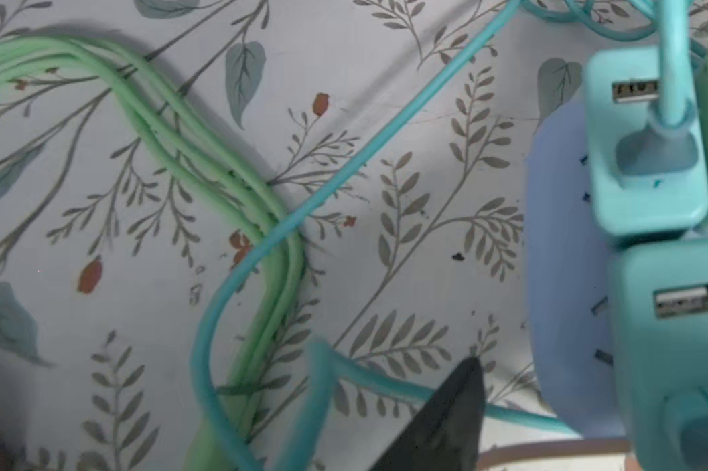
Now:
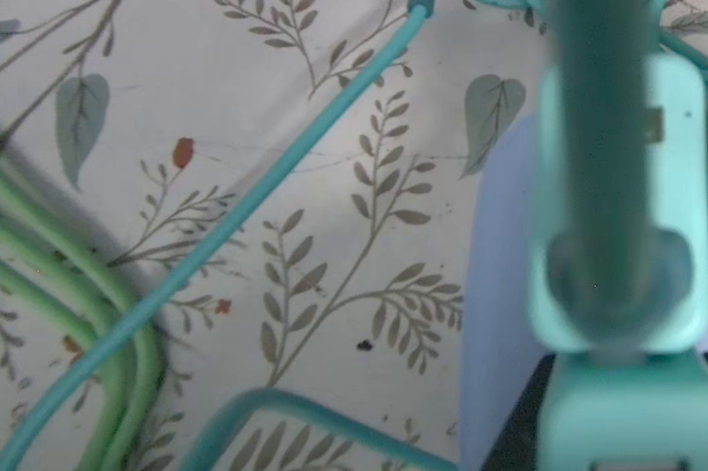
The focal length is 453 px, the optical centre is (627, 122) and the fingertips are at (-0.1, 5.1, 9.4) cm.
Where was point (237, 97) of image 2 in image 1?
[362, 64]
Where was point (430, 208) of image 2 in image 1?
[509, 156]
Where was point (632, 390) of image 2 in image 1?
[674, 246]
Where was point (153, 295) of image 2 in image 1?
[300, 209]
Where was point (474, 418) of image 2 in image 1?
[541, 305]
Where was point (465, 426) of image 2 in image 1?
[534, 316]
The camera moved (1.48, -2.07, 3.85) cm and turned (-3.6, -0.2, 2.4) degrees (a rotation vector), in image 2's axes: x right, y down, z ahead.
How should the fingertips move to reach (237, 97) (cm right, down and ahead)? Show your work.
Match in image 1: (362, 64)
Lens distortion: small
Without the rotation = (362, 64) rotated by (3.6, 0.2, -2.4) degrees = (359, 46)
Parallax in x = 359 - 237 = 122 px
Pixels from centre = 359 - 627 = -268 px
Depth = (focal length * move right - pixels from centre * move ahead) / parallax = (453 * 1.48 - (-268) * 3.85) / 122 = (670.44 - (-1031.8)) / 122 = 1702.24 / 122 = 14.0 cm
Right of the camera = (x - centre x) * depth / focal length = (237 - 627) * 14.0 / 453 = -12.1 cm
Down from the camera = (y - centre y) * depth / focal length = (97 - 122) * 14.0 / 453 = -0.8 cm
From the fingertips = (right, down, depth) - fingertips = (-12.1, -0.8, 14.0) - (-0.1, 5.1, 9.4) = (-12.0, -5.9, 4.6) cm
Between the fingers? no
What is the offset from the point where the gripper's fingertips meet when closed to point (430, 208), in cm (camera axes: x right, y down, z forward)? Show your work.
Match in image 1: (509, 156)
Lens distortion: small
Without the rotation = (509, 156) rotated by (3.6, 0.2, -2.4) degrees = (512, 132)
Parallax in x = 512 - 430 = 82 px
Pixels from centre = 512 - 627 = -115 px
Depth = (focal length * move right - pixels from centre * move ahead) / parallax = (453 * 1.48 - (-115) * 3.85) / 82 = (670.44 - (-442.75)) / 82 = 1113.19 / 82 = 13.6 cm
Right of the camera: about -5.9 cm
Down from the camera: about 2.4 cm
From the fingertips = (right, down, depth) - fingertips = (-5.9, 2.4, 13.6) - (-0.1, 5.1, 9.4) = (-5.8, -2.7, 4.2) cm
Between the fingers? no
